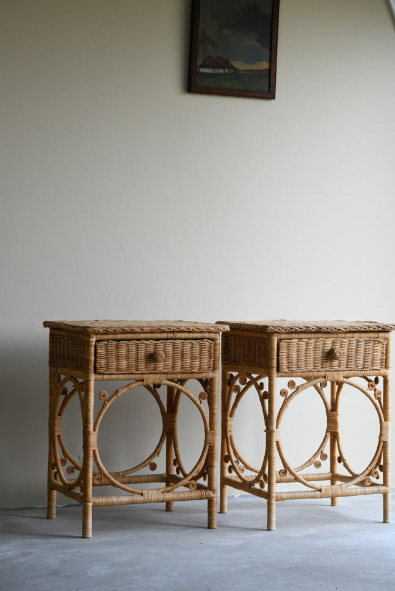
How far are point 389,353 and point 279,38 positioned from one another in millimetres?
1343

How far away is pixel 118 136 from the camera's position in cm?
306

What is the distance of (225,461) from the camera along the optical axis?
294 centimetres

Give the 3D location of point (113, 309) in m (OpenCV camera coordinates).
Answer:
(-0.32, 0.05, 3.05)

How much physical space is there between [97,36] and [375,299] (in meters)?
1.52

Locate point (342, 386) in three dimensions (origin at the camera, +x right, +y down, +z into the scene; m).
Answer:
(0.55, 0.35, 3.08)

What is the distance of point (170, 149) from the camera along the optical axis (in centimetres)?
312

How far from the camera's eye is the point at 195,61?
311cm

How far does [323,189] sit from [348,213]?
15 centimetres

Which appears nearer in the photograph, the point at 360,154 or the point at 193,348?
the point at 193,348

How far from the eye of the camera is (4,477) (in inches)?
115

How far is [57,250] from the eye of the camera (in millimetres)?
2975

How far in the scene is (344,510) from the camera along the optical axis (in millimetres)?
2993

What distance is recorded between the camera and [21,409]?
294 cm

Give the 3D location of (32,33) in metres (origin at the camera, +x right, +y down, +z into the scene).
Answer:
(-0.60, -0.95, 2.94)

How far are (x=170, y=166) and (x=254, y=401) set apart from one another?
0.97 m

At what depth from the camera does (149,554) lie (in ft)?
7.74

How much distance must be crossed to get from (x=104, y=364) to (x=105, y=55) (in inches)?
48.8

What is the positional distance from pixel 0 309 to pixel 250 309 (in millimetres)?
957

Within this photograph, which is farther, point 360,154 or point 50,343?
point 360,154

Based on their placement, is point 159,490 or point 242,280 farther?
point 242,280
